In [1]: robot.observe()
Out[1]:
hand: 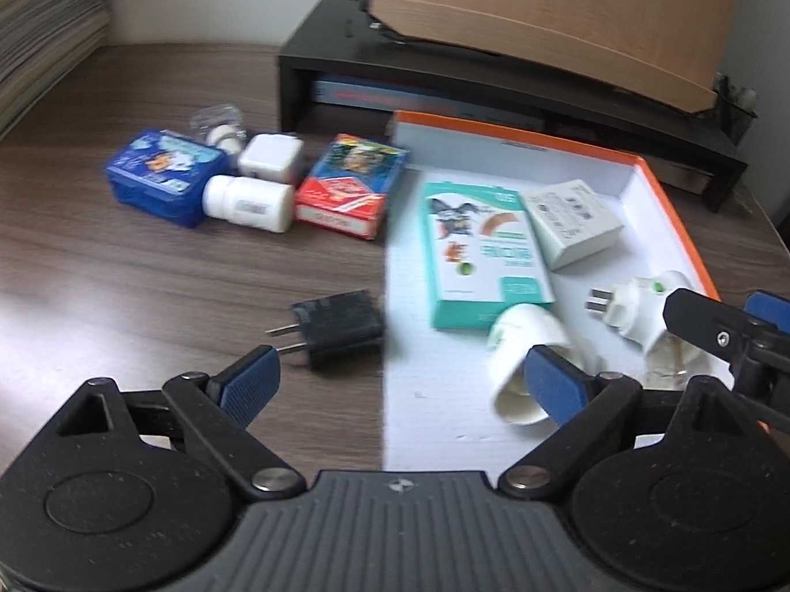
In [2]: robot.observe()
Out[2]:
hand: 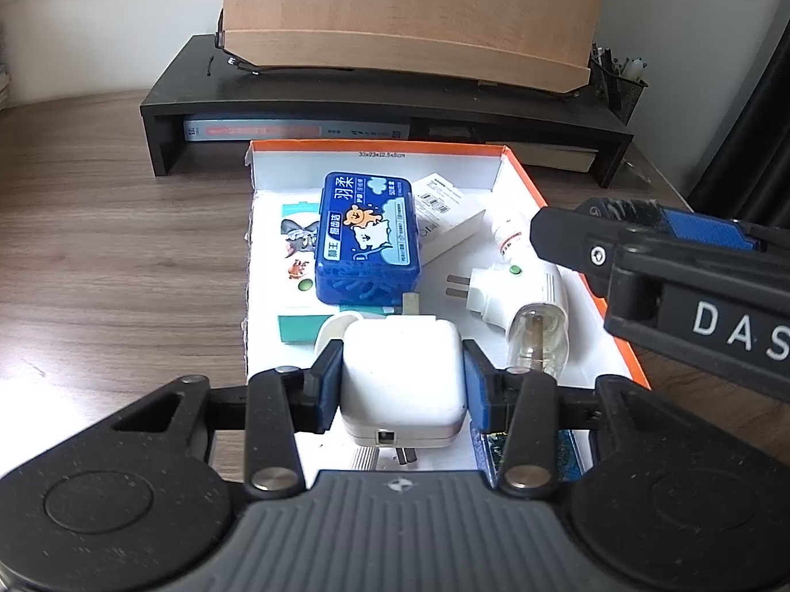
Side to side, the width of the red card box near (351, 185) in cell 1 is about 0.060 metres.
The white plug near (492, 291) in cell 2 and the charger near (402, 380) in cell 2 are 0.158 metres apart.
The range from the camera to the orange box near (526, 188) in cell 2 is 0.353 metres.
